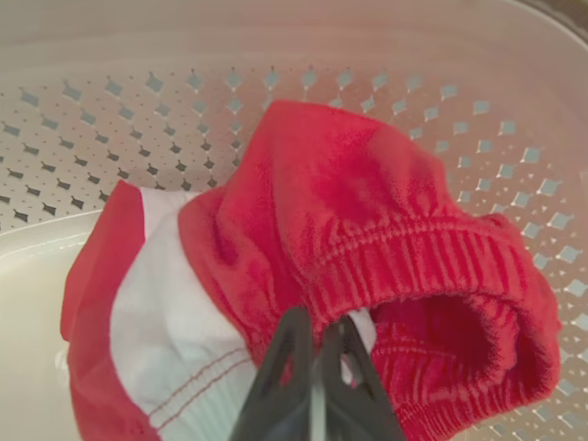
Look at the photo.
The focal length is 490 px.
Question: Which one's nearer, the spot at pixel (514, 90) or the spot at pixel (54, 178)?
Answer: the spot at pixel (514, 90)

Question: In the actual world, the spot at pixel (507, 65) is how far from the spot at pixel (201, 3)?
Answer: ~8.1 centimetres

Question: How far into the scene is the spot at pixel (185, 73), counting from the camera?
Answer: ~14.8 centimetres

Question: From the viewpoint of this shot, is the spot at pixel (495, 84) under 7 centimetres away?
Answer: no

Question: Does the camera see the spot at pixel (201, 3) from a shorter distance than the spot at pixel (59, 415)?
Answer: yes

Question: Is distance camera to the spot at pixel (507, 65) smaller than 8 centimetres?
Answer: no

